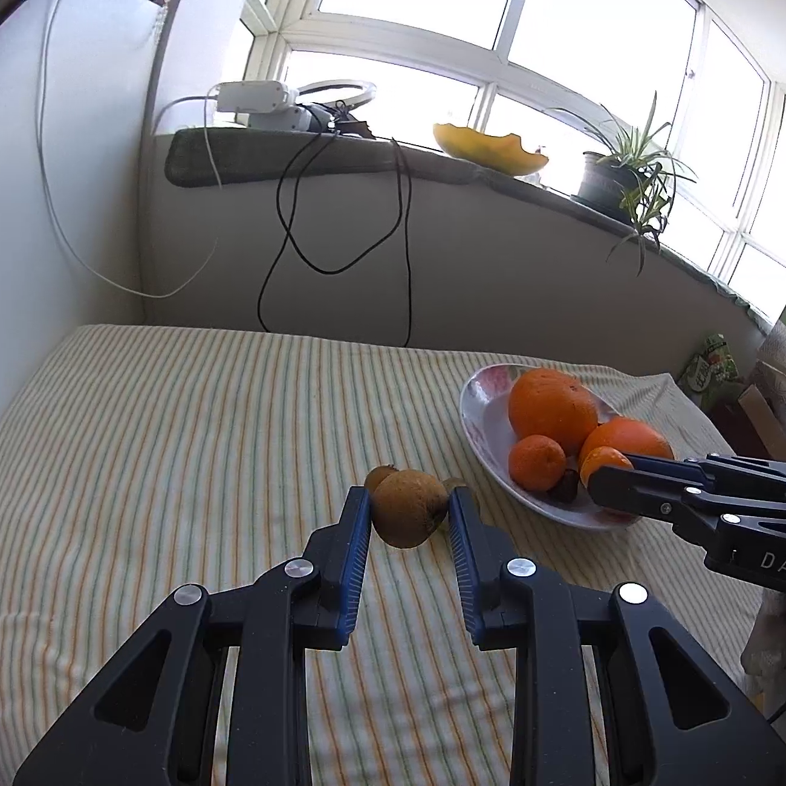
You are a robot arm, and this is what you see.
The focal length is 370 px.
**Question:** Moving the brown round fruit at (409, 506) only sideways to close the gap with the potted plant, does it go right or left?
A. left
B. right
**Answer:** B. right

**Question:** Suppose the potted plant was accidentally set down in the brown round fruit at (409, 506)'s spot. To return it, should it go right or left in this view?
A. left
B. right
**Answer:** B. right

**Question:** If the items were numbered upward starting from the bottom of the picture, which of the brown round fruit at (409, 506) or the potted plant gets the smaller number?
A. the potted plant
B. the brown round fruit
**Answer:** B. the brown round fruit

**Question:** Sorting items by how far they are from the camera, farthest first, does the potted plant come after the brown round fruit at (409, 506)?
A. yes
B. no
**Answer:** B. no

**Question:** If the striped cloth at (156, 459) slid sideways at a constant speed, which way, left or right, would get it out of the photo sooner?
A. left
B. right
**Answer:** A. left

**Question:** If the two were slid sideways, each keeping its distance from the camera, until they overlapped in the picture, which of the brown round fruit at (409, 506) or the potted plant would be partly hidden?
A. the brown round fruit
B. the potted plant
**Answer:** B. the potted plant

